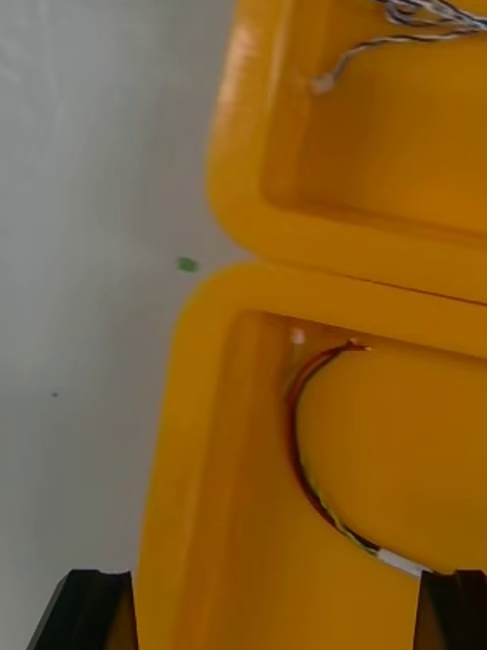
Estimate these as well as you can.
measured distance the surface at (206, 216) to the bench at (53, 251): 6.6 cm
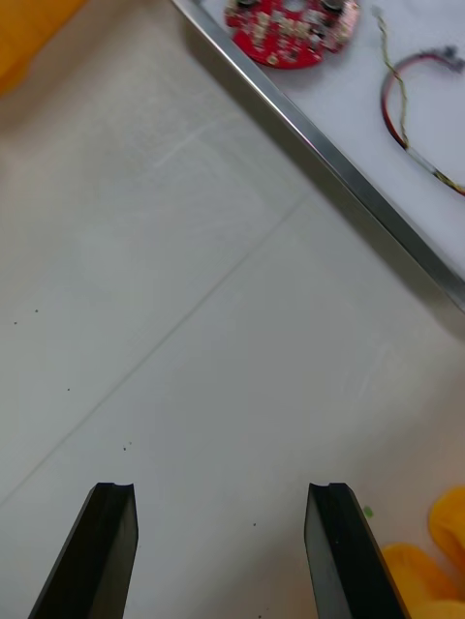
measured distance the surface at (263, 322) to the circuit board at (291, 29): 20.4 cm
